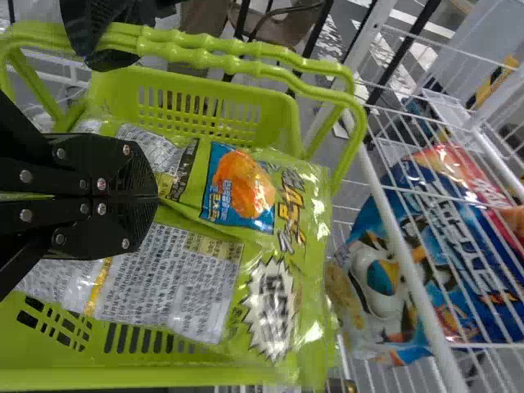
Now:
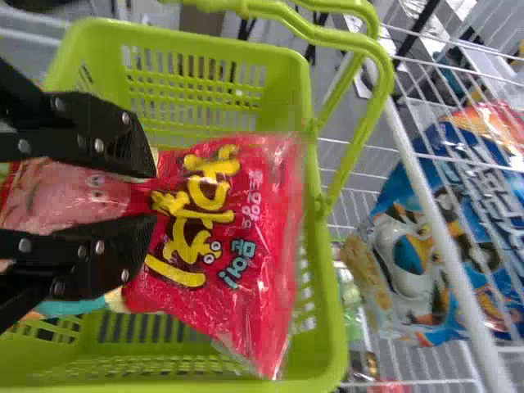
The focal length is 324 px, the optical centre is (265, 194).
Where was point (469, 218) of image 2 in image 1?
[430, 243]
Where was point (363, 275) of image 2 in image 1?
[340, 299]
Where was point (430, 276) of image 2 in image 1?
[399, 297]
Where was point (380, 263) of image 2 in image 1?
[355, 286]
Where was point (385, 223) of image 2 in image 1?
[359, 250]
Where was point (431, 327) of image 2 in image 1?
[401, 344]
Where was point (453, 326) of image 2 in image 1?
[421, 343]
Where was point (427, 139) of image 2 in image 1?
[392, 175]
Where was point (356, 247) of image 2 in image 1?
[334, 273]
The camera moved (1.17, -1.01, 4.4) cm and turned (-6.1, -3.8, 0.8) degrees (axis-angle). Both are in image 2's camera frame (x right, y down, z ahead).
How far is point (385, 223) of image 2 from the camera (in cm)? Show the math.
Match in image 1: (359, 250)
Lens distortion: small
Corrected for the turn = (359, 250) rotated by (6.1, 3.8, -0.8) degrees = (382, 214)
Shift in y = 214 − 223 = -9 px, too small to triangulate
Estimated depth ≈ 47.2 cm
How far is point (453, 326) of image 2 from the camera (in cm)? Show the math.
Match in image 1: (421, 343)
Lens distortion: small
Corrected for the turn = (421, 343) rotated by (6.1, 3.8, -0.8) degrees = (443, 305)
Shift in y = 305 − 326 = -21 px
Pixels from centre = 305 − 194 = 111 px
Depth = (focal length × move down − pixels from centre × move ahead) ÷ shift = (324 × (-1.01) − 111 × 4.4) ÷ (-21) = (-327.24 − 488.4) ÷ (-21) = -815.64 ÷ (-21) = 38.8 cm
